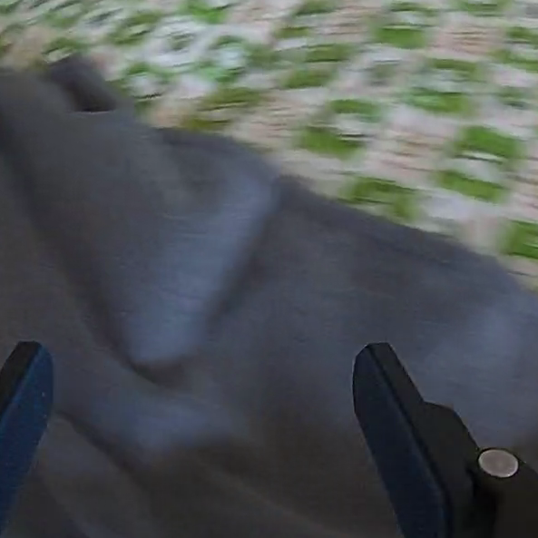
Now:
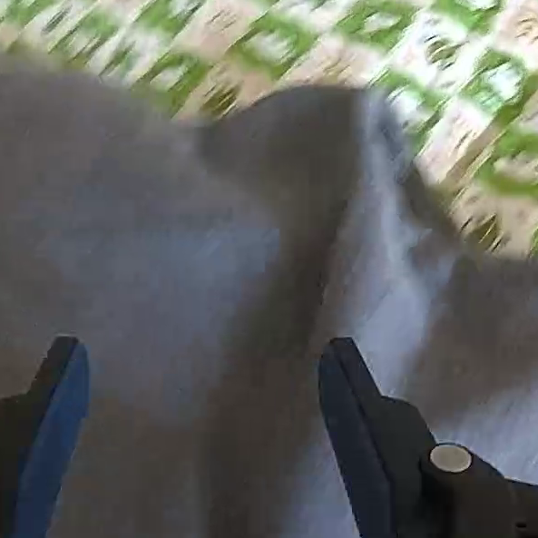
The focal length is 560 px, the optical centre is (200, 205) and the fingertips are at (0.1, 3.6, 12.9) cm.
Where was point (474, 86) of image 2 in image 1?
[200, 63]
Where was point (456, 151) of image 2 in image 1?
[176, 110]
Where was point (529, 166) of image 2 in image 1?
[226, 111]
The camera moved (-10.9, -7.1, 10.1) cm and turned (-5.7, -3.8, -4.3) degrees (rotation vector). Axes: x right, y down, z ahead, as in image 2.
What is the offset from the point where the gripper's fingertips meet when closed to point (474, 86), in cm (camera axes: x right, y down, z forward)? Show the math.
In image 1: (200, 63)
Lens distortion: too large to triangulate
Estimated depth ≈ 26.1 cm
Right of the camera ≈ 14.2 cm
Down from the camera ≈ -6.2 cm
From the fingertips = (right, down, depth) - fingertips = (14.2, -6.2, 26.1) - (0.1, 3.6, 12.9) = (14.1, -9.8, 13.2) cm
Between the fingers? no
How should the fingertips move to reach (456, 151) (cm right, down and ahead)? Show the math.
In image 1: (176, 110)
Lens distortion: too large to triangulate
Estimated depth ≈ 24.8 cm
Right of the camera ≈ 12.3 cm
Down from the camera ≈ -2.6 cm
From the fingertips = (right, down, depth) - fingertips = (12.3, -2.6, 24.8) - (0.1, 3.6, 12.9) = (12.2, -6.2, 11.9) cm
Between the fingers? no
